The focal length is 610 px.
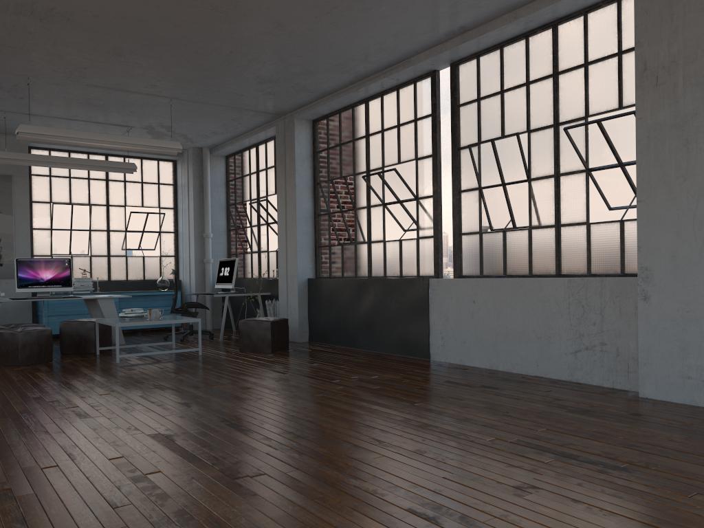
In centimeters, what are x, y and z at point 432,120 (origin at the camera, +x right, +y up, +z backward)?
(89, 176, -671)

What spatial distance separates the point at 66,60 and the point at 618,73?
214 inches

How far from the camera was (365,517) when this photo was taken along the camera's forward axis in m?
2.39

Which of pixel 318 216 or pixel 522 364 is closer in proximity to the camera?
pixel 522 364

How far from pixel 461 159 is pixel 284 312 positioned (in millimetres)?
3730

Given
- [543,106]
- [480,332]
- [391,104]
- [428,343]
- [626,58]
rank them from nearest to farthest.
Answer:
[626,58]
[543,106]
[480,332]
[428,343]
[391,104]

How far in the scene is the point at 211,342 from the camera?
28.9ft

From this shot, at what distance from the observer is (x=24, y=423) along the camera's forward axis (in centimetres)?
404

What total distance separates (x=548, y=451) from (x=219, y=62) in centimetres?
529

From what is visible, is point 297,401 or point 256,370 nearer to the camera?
point 297,401

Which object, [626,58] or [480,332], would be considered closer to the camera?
[626,58]

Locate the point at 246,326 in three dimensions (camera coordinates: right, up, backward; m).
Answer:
(-1.32, -0.57, -7.62)

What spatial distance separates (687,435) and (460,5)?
3.86 metres

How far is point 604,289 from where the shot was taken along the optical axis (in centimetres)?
494

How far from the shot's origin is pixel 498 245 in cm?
602

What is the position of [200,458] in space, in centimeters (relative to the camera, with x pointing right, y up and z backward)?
(-80, -93, -320)

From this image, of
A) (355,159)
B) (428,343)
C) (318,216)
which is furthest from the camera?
(318,216)

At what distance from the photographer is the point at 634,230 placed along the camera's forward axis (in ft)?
16.0

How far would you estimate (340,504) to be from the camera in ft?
8.29

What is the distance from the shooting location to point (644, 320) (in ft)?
14.7

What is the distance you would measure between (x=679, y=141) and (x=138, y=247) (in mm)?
9555

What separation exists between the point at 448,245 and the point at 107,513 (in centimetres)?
3843

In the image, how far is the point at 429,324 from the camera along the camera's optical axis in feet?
21.8
